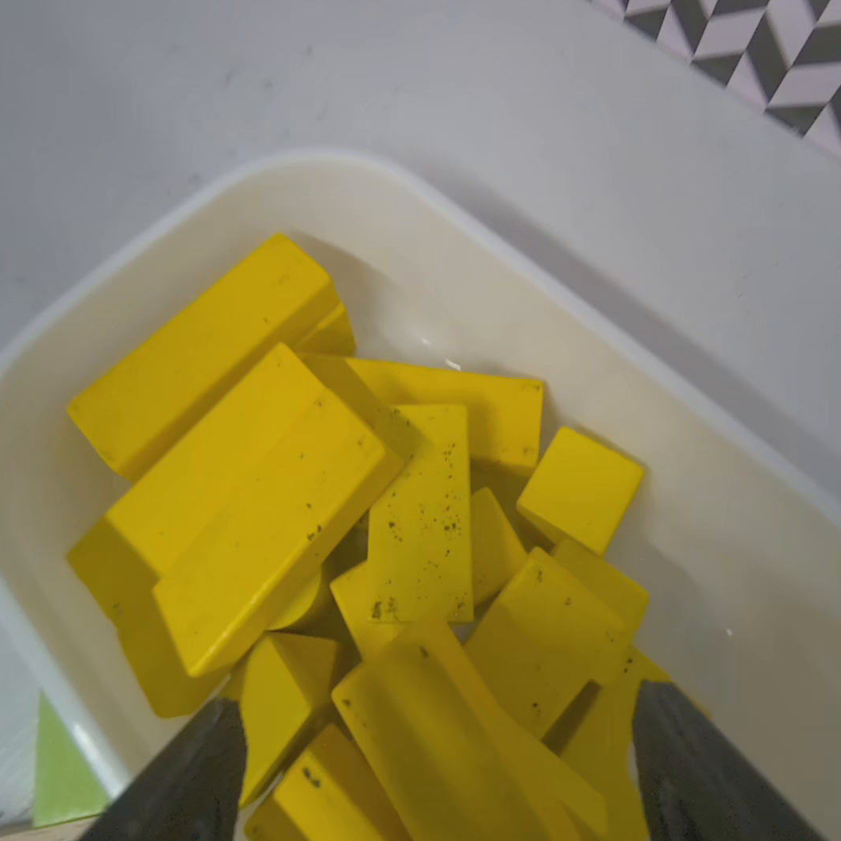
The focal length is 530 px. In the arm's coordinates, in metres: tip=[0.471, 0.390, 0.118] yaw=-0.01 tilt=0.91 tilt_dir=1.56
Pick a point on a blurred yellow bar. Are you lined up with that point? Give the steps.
Blurred yellow bar: pixel (445, 742)
Where the gripper would land, going straight down: (421, 710)
Offset right in the image ≈ 0.005 m
Offset up in the image ≈ -0.006 m
Image right, in the arm's axes = (cos(yaw), sin(yaw)) = (cos(-0.01), sin(-0.01)) = (1.000, -0.010)
Image up, in the arm's axes = (-sin(yaw), cos(yaw)) = (0.010, 1.000)
Move = offset right × image right + offset up × image up = 0.005 × (1.000, -0.010) + (-0.006) × (0.010, 1.000) = (0.005, -0.006) m
Goal = tip + move = (0.471, 0.390) + (0.005, -0.006) = (0.476, 0.384) m
Length of the move = √(0.005² + (-0.006)²) = 0.008 m
Lined up (within 0.02 m)? 0.008 < 0.02, so yes
